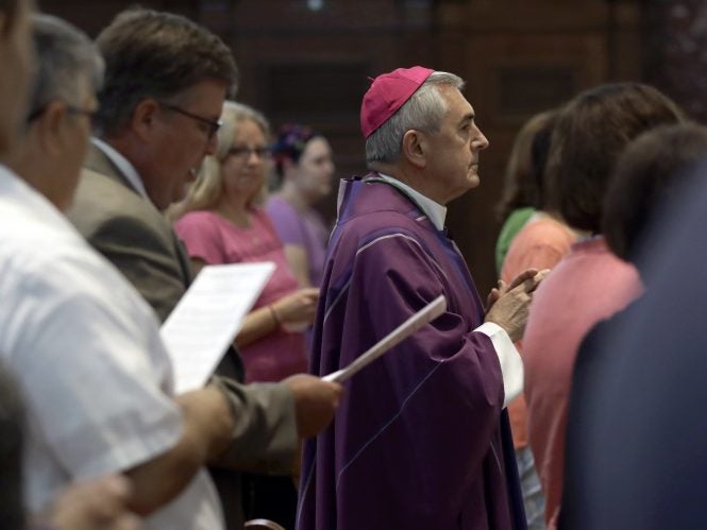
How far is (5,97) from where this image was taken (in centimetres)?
310

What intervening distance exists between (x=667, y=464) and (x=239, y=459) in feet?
2.70

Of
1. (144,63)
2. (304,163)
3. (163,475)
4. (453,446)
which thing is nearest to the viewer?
(163,475)

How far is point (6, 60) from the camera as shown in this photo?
10.2ft

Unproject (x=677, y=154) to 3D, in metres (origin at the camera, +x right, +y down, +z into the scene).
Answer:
(0.44, -0.15, 4.35)

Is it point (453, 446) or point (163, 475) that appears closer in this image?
point (163, 475)

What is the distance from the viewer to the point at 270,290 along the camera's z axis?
894 centimetres

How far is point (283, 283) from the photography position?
9.09 m

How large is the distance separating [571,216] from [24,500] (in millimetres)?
3671

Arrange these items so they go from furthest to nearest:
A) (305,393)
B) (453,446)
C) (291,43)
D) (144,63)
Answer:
1. (291,43)
2. (453,446)
3. (144,63)
4. (305,393)

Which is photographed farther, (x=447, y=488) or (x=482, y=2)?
(x=482, y=2)

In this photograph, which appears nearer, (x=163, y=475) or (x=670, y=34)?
(x=163, y=475)

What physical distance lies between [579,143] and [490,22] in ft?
32.3

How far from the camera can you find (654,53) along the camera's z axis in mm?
15963

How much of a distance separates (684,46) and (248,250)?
7.09m

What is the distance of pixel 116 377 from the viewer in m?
3.27

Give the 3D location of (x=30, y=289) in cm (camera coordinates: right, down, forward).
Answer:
(-32, 2, 324)

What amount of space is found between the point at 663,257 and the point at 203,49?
165cm

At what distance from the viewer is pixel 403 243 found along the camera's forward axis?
20.2 ft

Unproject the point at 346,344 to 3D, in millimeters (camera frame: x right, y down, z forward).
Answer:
(-14, 153, 6191)

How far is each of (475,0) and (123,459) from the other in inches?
515

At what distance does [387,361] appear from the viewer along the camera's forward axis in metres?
6.09

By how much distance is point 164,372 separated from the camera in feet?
11.6
